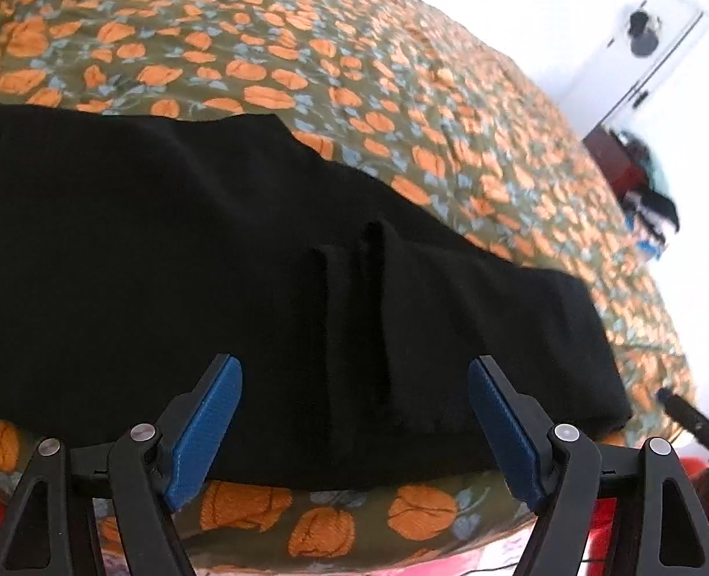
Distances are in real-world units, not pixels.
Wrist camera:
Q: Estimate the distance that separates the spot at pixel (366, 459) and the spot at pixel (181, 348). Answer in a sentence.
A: The distance from the spot at pixel (366, 459) to the spot at pixel (181, 348) is 11.3 centimeters.
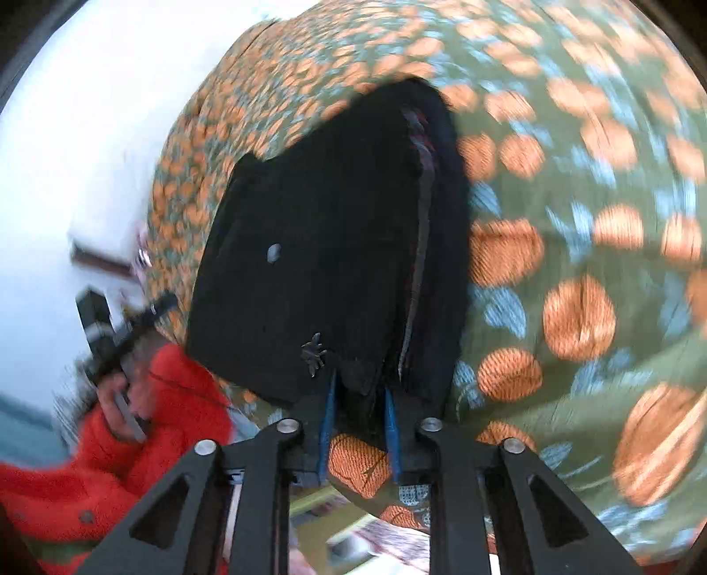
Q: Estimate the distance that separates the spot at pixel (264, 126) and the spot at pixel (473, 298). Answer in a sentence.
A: The distance from the spot at pixel (264, 126) to the spot at pixel (473, 298) is 57.6 centimeters.
